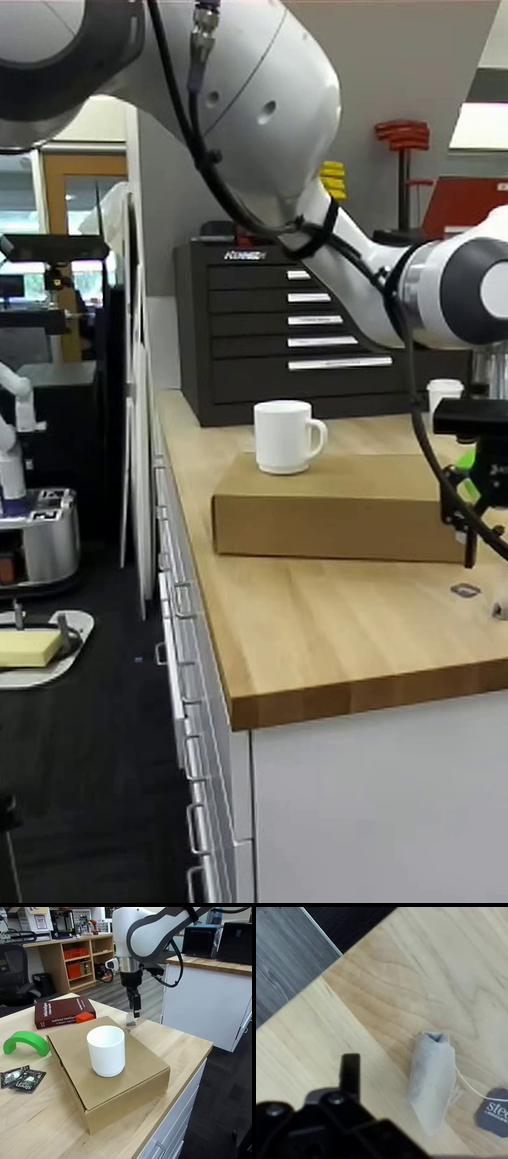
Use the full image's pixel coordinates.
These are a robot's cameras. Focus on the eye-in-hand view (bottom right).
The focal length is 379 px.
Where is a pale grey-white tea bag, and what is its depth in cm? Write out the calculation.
Position in the image: (432, 1086)
Endpoints: (429, 1136), (441, 1033)
Size in the image = √((441 − 429)² + (1136 − 1033)²) = 104 px
Actual size ≈ 5.8 cm
Distance from the camera = focal length × actual size ÷ size in the image = 379 × 5.8 ÷ 104 = 21.1 cm
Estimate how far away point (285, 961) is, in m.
1.078
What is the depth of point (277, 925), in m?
1.054
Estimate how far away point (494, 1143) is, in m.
0.230
